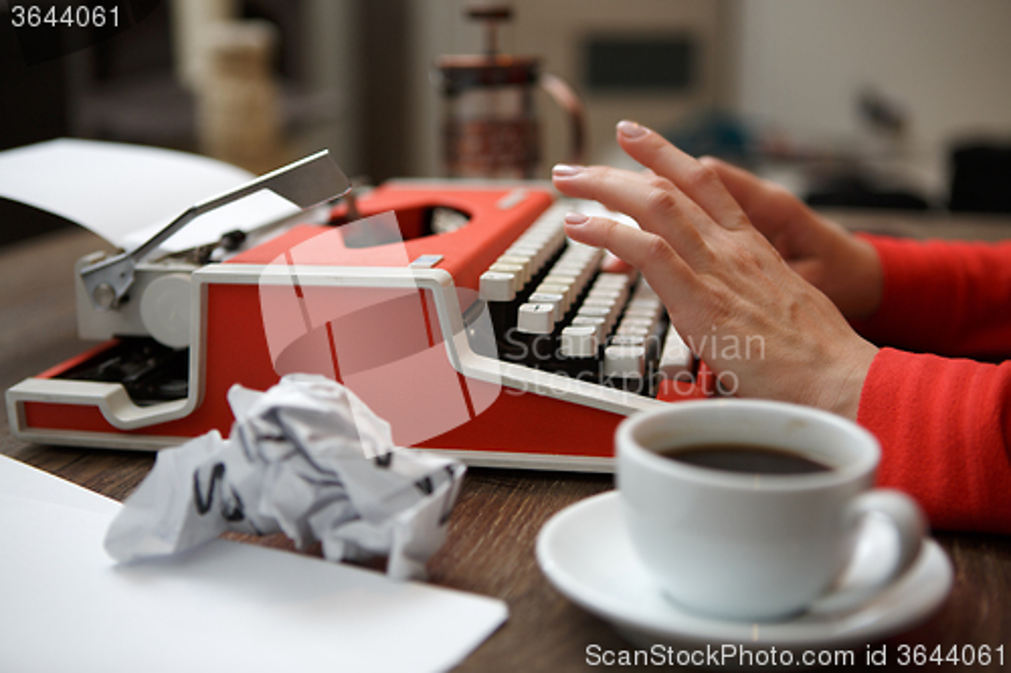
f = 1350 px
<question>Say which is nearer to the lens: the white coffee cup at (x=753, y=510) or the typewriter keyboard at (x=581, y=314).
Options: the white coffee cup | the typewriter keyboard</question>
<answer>the white coffee cup</answer>
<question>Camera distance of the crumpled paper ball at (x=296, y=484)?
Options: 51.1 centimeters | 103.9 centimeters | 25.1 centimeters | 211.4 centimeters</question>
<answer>51.1 centimeters</answer>
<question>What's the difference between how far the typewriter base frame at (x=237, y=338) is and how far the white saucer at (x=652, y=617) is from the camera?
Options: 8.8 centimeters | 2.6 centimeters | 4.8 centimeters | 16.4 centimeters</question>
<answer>16.4 centimeters</answer>
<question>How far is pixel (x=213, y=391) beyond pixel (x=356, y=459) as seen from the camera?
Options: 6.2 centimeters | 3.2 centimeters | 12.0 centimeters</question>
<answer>12.0 centimeters</answer>
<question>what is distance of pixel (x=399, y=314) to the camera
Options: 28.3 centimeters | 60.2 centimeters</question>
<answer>60.2 centimeters</answer>
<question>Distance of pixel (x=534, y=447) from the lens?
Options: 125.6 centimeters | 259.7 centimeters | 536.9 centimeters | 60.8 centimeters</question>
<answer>60.8 centimeters</answer>
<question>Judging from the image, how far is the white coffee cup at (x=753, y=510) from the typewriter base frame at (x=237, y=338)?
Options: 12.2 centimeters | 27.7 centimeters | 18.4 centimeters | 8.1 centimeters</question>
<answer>27.7 centimeters</answer>
